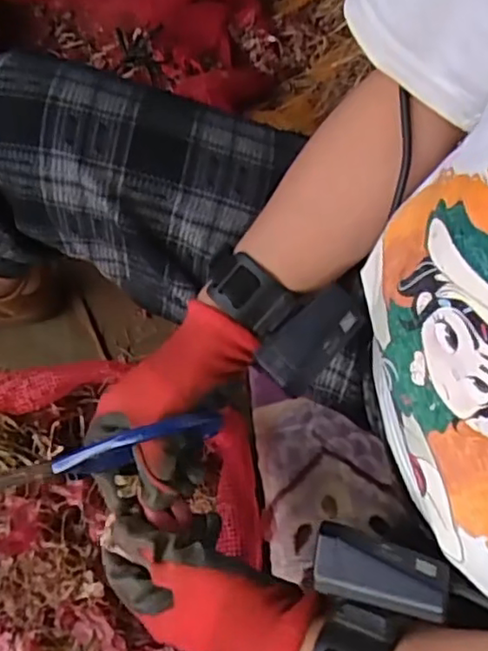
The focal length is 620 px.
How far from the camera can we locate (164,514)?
0.418m

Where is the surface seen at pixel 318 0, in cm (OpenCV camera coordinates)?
(12.7, -56.3, 105.2)

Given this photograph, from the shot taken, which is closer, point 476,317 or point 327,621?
point 476,317

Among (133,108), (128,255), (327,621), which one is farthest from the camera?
(128,255)

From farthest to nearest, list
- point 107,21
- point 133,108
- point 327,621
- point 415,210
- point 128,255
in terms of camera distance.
point 107,21 → point 128,255 → point 133,108 → point 327,621 → point 415,210

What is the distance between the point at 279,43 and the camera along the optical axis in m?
1.013

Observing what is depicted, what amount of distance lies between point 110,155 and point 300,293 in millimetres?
156

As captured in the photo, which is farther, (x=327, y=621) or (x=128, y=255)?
(x=128, y=255)

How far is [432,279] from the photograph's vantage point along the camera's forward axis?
300mm

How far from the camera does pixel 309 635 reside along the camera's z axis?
1.180 feet

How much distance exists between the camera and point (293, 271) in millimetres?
405

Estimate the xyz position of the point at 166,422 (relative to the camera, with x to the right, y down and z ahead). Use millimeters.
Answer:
(-48, 58, 382)

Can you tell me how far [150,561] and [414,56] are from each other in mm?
327

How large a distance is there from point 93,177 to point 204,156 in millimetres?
77

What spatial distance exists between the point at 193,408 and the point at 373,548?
128 mm

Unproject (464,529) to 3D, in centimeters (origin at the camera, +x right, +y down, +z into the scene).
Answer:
(10.4, 9.6, 32.2)

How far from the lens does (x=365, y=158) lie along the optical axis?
1.231 ft

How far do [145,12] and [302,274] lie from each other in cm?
90.7

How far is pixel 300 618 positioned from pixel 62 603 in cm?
21.0

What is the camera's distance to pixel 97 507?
509 mm

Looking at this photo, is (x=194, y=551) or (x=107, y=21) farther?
(x=107, y=21)

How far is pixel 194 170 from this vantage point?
0.416 m

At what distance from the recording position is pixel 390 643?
0.348 metres
